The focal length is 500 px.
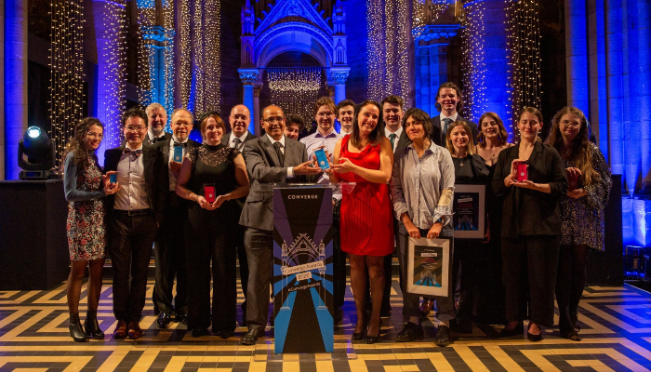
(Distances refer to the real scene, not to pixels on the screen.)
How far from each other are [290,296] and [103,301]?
2733 millimetres

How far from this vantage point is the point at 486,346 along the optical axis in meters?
3.91

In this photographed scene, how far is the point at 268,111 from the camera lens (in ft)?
13.2

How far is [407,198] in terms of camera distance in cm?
391

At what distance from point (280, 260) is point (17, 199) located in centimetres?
401

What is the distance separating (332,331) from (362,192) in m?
1.05

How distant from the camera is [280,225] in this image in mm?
3541

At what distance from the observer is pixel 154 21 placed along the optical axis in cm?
1055

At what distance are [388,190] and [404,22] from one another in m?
9.17

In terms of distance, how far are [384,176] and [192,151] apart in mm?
1557

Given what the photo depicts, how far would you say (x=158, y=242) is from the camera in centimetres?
452

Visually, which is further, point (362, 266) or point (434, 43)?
point (434, 43)

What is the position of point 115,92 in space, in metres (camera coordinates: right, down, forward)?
(-4.30, -1.92, 10.34)

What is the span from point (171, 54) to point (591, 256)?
909cm

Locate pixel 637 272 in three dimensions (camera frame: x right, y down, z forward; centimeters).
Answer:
(401, 112, 648)

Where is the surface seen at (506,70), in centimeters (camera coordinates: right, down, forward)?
(327, -209, 909)

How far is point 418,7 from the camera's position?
1069cm

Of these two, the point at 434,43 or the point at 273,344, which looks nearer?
the point at 273,344

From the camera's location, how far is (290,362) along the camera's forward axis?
11.7ft

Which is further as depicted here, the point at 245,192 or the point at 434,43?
the point at 434,43

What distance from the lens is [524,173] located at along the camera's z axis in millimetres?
3740
